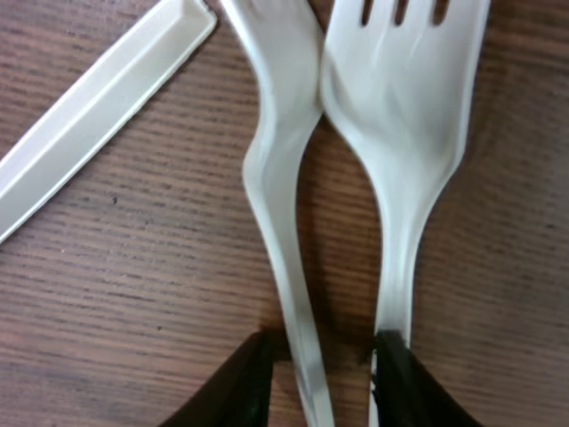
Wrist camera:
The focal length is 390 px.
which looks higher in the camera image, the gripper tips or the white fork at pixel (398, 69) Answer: the white fork at pixel (398, 69)
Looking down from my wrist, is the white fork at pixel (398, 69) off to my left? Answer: no
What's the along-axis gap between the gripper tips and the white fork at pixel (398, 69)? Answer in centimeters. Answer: 0.5
